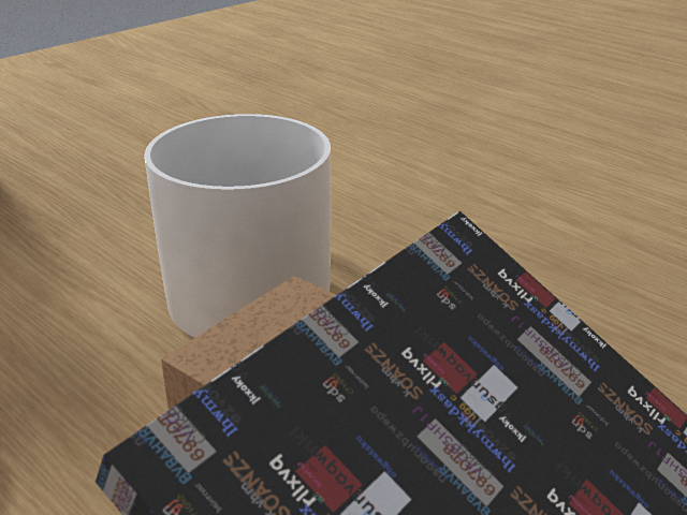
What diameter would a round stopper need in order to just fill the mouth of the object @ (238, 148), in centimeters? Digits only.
8
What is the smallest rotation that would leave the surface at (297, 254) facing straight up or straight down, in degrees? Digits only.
89
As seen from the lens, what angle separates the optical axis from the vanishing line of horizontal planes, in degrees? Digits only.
31
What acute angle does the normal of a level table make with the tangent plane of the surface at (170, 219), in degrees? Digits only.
0
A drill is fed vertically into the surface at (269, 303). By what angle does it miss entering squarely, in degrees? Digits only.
0
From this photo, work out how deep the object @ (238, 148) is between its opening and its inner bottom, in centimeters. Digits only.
8
